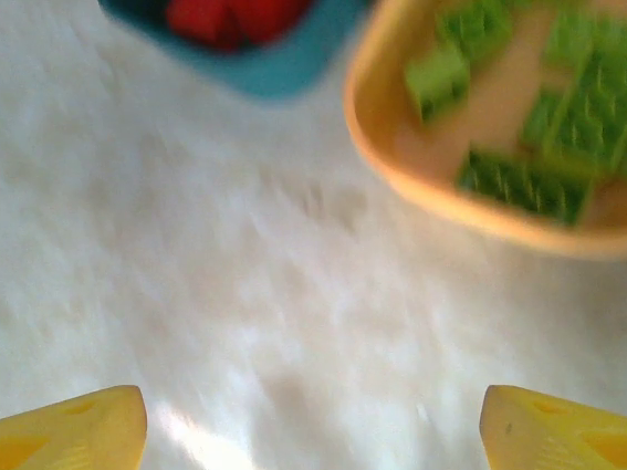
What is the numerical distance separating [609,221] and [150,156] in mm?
287

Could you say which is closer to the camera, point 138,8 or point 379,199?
point 379,199

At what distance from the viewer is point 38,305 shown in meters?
0.305

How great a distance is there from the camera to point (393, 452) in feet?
0.758

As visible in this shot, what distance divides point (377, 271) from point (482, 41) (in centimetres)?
14.4

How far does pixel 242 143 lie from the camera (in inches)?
11.67

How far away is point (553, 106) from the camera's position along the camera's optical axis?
237 millimetres

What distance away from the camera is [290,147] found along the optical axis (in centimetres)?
28.7

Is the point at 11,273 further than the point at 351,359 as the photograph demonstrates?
Yes

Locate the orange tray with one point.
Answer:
(455, 211)

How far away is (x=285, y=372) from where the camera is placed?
254mm

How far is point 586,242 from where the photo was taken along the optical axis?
0.569 ft

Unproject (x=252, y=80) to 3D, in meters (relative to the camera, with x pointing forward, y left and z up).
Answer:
(0.251, 0.035, 0.089)

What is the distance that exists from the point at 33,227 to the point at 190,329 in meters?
0.155

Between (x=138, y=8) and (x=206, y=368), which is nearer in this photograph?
(x=206, y=368)

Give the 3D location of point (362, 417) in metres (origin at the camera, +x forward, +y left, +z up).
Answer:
(0.239, -0.027, -0.101)

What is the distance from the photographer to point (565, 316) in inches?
8.93

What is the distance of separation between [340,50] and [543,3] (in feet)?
0.404
